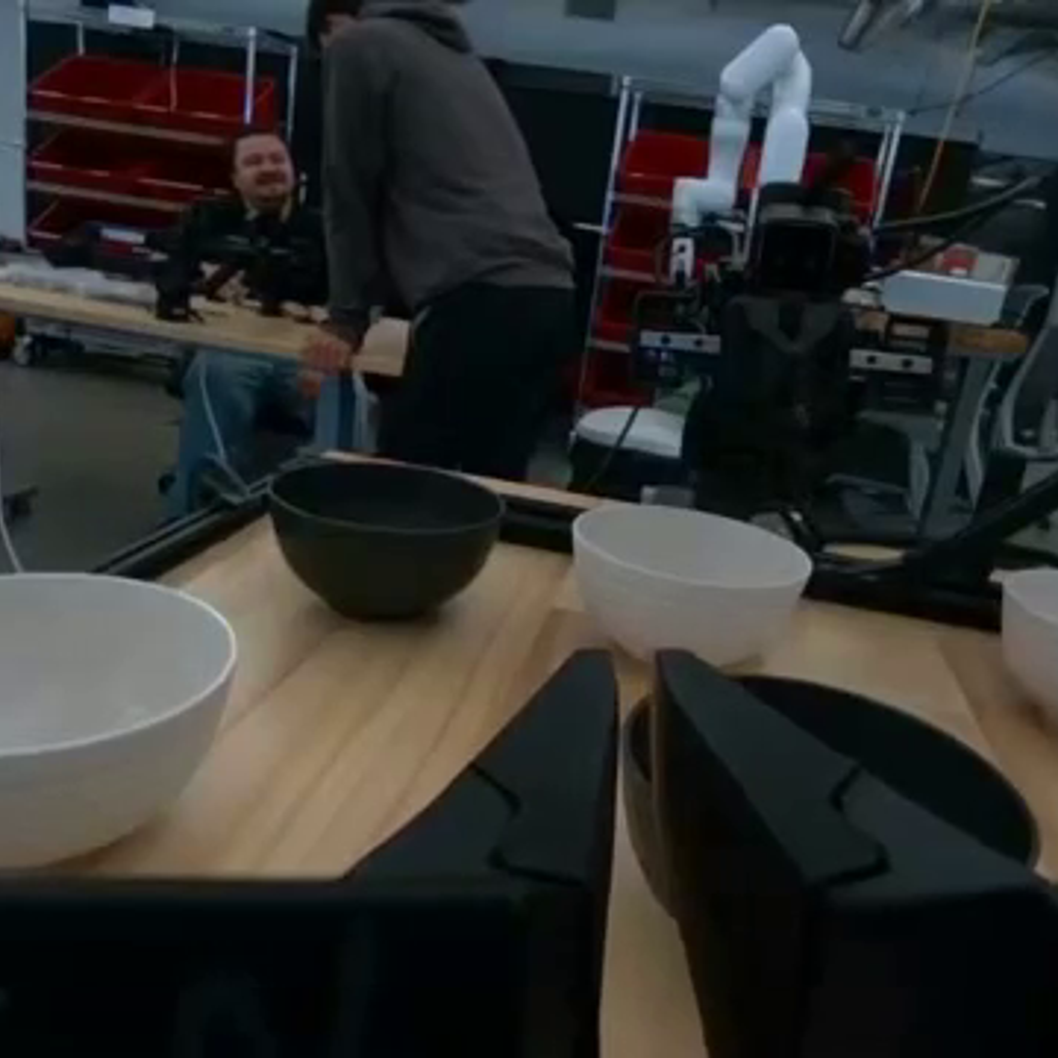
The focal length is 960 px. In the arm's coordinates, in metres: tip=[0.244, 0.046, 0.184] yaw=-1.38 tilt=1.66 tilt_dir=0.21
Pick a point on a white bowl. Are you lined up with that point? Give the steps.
White bowl: at (4, 700)
Going straight down, the gripper lands: below the picture
Gap right in the picture ~ -0.229 m
Gap up in the picture ~ 0.269 m
Picture right, in the arm's axes = (cos(yaw), sin(yaw)) = (cos(-1.38), sin(-1.38)) = (0.190, -0.982)
Picture up, in the arm's axes = (-sin(yaw), cos(yaw)) = (0.982, 0.190)
Move = gap right * picture right + gap up * picture up = -0.229 * (0.190, -0.982) + 0.269 * (0.982, 0.190) = (0.221, 0.276) m
Target = tip + move = (0.244, 0.046) + (0.221, 0.276) = (0.465, 0.322) m
Distance to move = sqrt(0.221**2 + 0.276**2) = 0.354 m
Lined up (within 0.02 m)? 0.354 >= 0.02, so no
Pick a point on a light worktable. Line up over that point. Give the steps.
Light worktable: at (368, 703)
Going straight down, the gripper lands: below the picture
Gap right in the picture ~ -0.091 m
Gap up in the picture ~ 0.374 m
Picture right, in the arm's axes = (cos(yaw), sin(yaw)) = (cos(-1.38), sin(-1.38)) = (0.190, -0.982)
Picture up, in the arm's axes = (-sin(yaw), cos(yaw)) = (0.982, 0.190)
Move = gap right * picture right + gap up * picture up = -0.091 * (0.190, -0.982) + 0.374 * (0.982, 0.190) = (0.350, 0.160) m
Target = tip + move = (0.244, 0.046) + (0.350, 0.160) = (0.594, 0.206) m
Distance to move = sqrt(0.350**2 + 0.160**2) = 0.385 m
Lined up before moving (within 0.02 m)? 0.385 >= 0.02, so no
